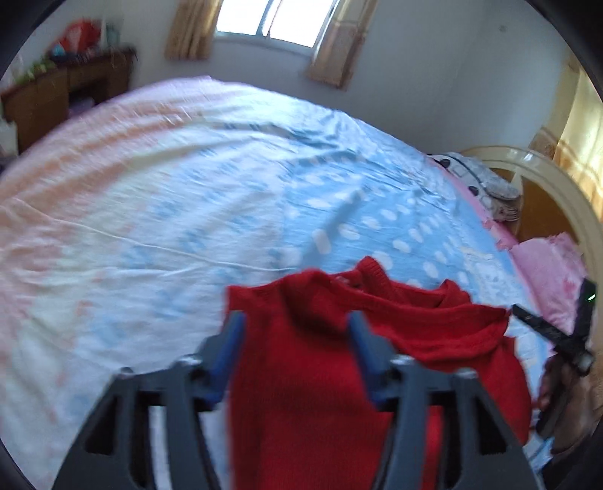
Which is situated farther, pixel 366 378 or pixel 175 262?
pixel 175 262

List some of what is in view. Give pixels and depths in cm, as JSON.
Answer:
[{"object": "bed", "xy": [169, 225], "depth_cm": 20.3}]

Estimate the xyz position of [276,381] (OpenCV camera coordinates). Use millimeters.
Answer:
(-11, 74, 122)

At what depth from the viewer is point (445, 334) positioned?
0.660 feet

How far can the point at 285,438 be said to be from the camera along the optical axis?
10.1 cm

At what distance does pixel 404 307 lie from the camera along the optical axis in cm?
20.5

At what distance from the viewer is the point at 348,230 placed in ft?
0.95

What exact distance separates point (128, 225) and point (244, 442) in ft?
0.69

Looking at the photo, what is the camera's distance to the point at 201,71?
4.159ft

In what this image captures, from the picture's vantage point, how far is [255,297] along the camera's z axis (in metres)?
0.15

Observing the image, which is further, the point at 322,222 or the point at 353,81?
the point at 353,81

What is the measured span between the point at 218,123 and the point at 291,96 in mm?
1490

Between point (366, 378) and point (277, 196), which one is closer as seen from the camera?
point (366, 378)

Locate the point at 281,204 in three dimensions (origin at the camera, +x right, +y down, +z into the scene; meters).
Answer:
(-0.016, -0.064, 0.273)

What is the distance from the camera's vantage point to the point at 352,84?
1.42 metres

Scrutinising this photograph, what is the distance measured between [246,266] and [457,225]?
53.0cm

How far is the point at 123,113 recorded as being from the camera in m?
0.33

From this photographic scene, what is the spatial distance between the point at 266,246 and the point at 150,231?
117 mm
